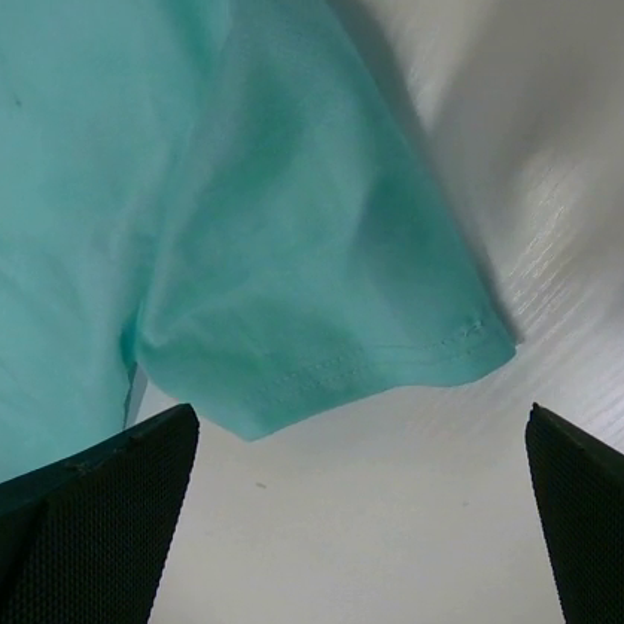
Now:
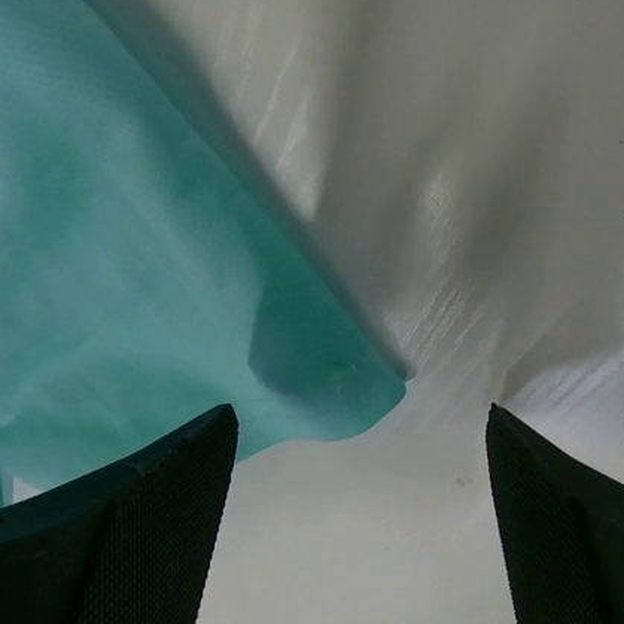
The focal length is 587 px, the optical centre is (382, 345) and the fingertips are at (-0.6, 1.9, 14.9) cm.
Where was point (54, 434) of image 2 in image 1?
[201, 357]
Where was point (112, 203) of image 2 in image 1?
[311, 162]
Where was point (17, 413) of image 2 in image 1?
[172, 337]
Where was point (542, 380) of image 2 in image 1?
out of view
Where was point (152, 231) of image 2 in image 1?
[336, 190]
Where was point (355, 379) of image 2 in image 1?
[478, 334]
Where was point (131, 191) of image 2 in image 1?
[330, 154]
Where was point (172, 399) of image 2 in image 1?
[309, 340]
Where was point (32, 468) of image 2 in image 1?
[176, 384]
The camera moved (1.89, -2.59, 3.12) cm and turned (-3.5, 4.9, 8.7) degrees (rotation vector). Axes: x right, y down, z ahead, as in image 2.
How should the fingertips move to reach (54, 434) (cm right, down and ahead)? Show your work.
Match in image 1: (201, 357)
Lens distortion: small
Corrected for the turn = (201, 357) rotated by (3.5, -4.9, -8.7) degrees = (146, 353)
Shift in x = 146 − 54 = 92 px
Pixels from centre = 146 − 382 = -236 px
Depth = (focal length × move right − pixels from centre × move ahead) ÷ shift = (587 × 1.89 − (-236) × 3.12) ÷ 92 = (1109.43 − (-736.32)) ÷ 92 = 1845.75 ÷ 92 = 20.1 cm
Right of the camera ≈ -11.4 cm
Down from the camera ≈ 3.1 cm
Offset = (right, down, depth) − fingertips = (-11.4, 3.1, 20.1) − (-0.6, 1.9, 14.9) = (-10.8, 1.2, 5.2) cm
Is that point where the fingertips would close? no
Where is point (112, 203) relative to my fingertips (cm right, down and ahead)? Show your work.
Match in image 1: (311, 162)
Lens distortion: small
Corrected for the turn = (311, 162) rotated by (3.5, -4.9, -8.7) degrees = (227, 136)
Shift in x = 227 − 112 = 115 px
Pixels from centre = 227 − 382 = -155 px
Depth = (focal length × move right − pixels from centre × move ahead) ÷ shift = (587 × 1.89 − (-155) × 3.12) ÷ 115 = (1109.43 − (-483.6)) ÷ 115 = 1593.03 ÷ 115 = 13.9 cm
Right of the camera = (x − centre x) × depth ÷ focal length = (112 − 382) × 13.9 ÷ 587 = -6.4 cm
Down from the camera = (y − centre y) × depth ÷ focal length = (203 − 345) × 13.9 ÷ 587 = -3.4 cm
Offset = (right, down, depth) − fingertips = (-6.4, -3.4, 13.9) − (-0.6, 1.9, 14.9) = (-5.8, -5.3, -1.0) cm
Is that point where the fingertips would close? no
